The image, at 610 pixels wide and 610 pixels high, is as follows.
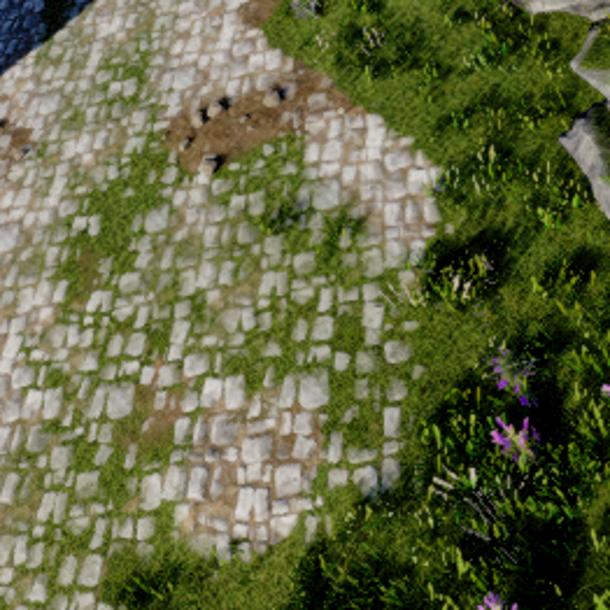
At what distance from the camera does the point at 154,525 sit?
978cm

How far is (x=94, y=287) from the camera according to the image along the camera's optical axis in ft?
37.9

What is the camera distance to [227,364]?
1021cm

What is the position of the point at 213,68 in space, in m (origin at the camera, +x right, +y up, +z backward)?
(-1.58, 4.14, -12.45)

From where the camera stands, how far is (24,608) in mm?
10009

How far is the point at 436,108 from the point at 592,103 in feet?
7.19

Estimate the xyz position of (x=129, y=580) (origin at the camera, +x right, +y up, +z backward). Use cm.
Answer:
(-200, -307, -966)

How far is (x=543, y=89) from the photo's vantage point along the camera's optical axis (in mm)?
9948

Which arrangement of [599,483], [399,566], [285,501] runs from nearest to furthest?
[599,483] < [399,566] < [285,501]

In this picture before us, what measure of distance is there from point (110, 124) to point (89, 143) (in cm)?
47

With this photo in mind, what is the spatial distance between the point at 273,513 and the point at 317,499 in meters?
0.57

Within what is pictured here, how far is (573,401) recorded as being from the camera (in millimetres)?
8402

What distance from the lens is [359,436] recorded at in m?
9.15

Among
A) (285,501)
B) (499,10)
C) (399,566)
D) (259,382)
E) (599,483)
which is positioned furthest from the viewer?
(499,10)

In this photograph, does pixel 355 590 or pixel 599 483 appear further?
pixel 355 590

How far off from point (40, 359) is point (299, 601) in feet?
16.8

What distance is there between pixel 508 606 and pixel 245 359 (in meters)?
4.29

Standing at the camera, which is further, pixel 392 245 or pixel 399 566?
pixel 392 245

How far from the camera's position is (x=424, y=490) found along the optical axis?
871 centimetres

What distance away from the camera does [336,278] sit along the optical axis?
1008cm

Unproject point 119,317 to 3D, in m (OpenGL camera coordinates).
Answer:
(-2.63, -0.07, -11.15)

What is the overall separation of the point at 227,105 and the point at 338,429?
18.6 ft

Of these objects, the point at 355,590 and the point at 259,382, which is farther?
the point at 259,382
